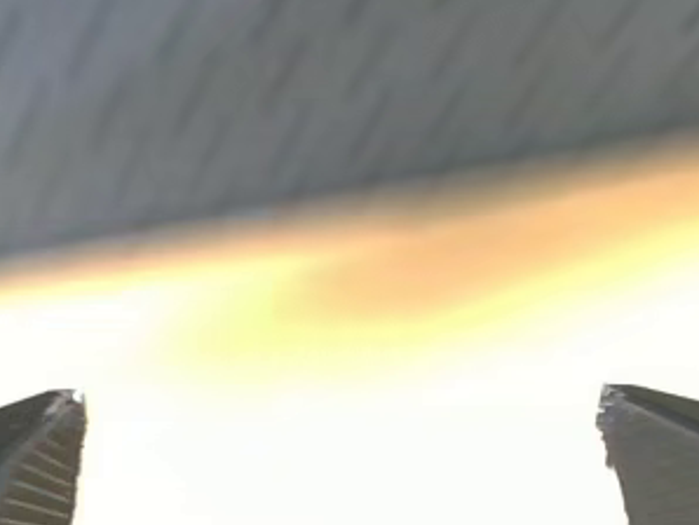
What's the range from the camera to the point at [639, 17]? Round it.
About 11 inches.

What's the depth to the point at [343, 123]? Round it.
Approximately 11 inches.

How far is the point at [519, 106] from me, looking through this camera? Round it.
It's roughly 11 inches from the lens.

